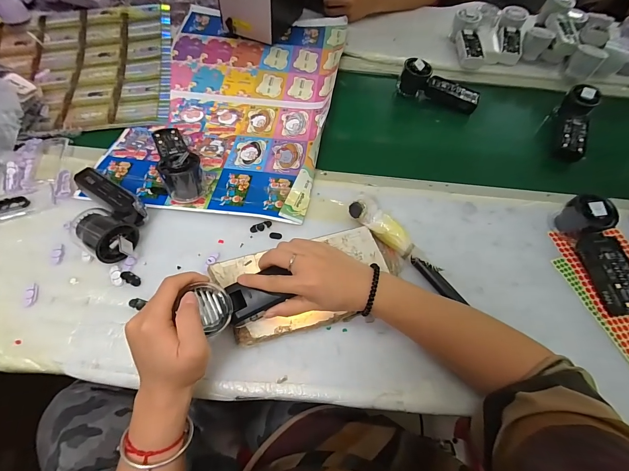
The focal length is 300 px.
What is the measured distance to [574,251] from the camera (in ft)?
1.429

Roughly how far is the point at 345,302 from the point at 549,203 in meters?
0.402

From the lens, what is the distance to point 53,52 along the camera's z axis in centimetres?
67.5

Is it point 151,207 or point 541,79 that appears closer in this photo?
point 151,207

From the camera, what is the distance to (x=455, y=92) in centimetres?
61.0

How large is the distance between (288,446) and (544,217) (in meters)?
0.537

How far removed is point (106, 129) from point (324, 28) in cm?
54.8

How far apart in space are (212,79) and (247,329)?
1.793 ft

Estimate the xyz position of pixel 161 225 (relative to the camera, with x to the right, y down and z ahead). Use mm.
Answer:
(-221, -15, 430)

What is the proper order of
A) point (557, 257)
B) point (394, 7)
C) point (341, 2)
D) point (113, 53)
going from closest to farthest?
point (557, 257), point (113, 53), point (341, 2), point (394, 7)

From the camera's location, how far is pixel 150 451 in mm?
263

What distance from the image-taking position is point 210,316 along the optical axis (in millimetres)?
284

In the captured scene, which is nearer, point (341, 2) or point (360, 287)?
point (360, 287)

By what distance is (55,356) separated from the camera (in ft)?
1.125

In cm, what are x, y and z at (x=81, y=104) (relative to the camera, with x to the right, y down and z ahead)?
(-45.4, -25.7, 58.2)

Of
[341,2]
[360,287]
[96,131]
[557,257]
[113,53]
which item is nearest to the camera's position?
[360,287]

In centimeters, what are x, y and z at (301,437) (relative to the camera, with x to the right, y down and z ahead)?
(-2.0, 31.7, 46.8)

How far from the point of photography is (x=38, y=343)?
34.9 cm

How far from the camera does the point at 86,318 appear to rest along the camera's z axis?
0.364m

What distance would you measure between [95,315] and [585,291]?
0.639 meters

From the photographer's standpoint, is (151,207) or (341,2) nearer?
(151,207)

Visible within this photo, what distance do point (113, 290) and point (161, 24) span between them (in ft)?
2.179

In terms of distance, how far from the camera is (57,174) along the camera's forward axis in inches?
18.10
